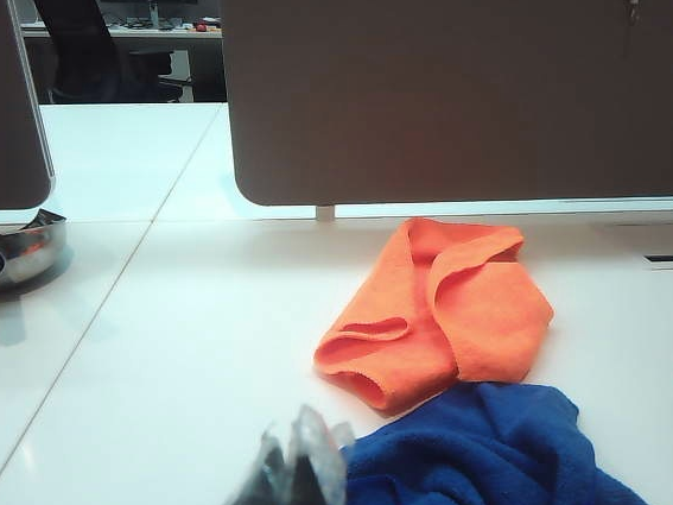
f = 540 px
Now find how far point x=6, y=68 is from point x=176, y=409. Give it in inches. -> 16
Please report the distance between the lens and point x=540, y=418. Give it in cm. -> 28
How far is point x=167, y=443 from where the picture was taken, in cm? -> 32
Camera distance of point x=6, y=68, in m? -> 0.52
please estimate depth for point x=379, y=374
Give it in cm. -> 34
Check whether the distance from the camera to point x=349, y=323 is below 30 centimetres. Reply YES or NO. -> NO
